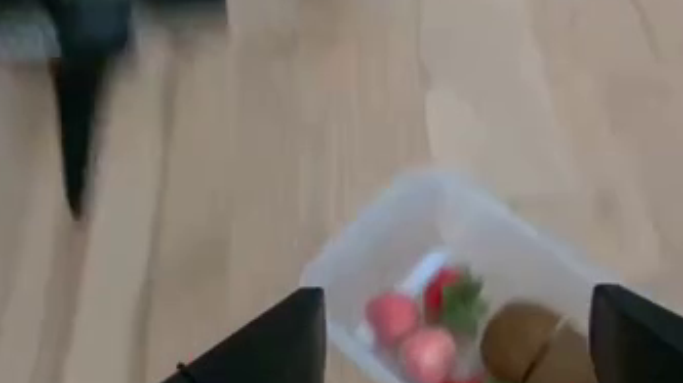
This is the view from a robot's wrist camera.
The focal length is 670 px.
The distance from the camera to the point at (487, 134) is 47.2 centimeters.
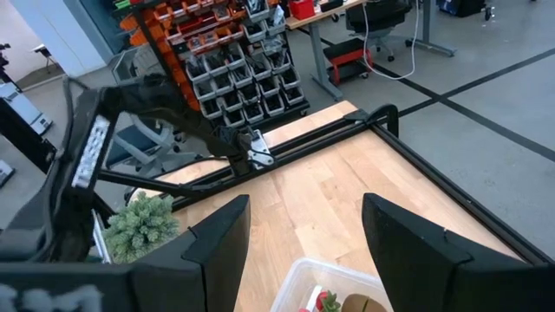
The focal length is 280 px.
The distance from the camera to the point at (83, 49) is 468.0 centimeters.
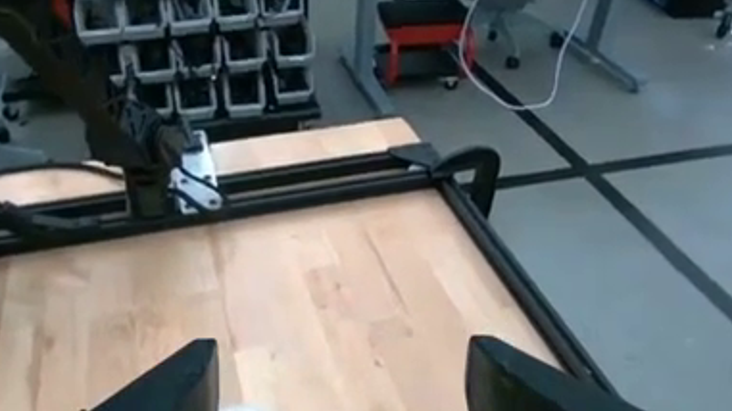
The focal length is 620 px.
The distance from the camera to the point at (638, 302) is 190.0 centimeters.
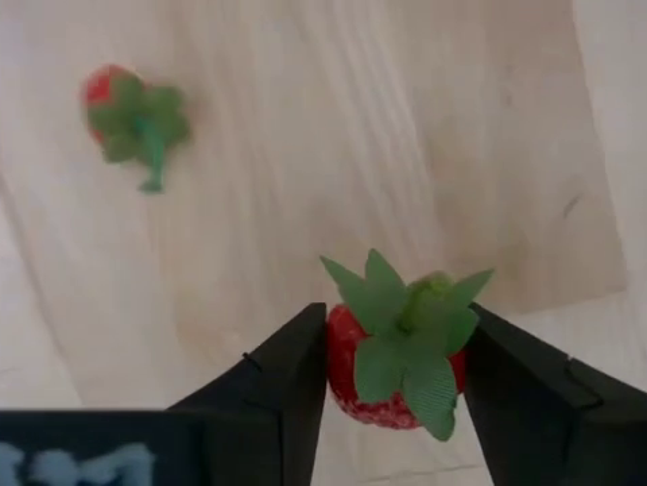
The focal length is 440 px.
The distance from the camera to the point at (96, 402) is 16.4 centimeters.
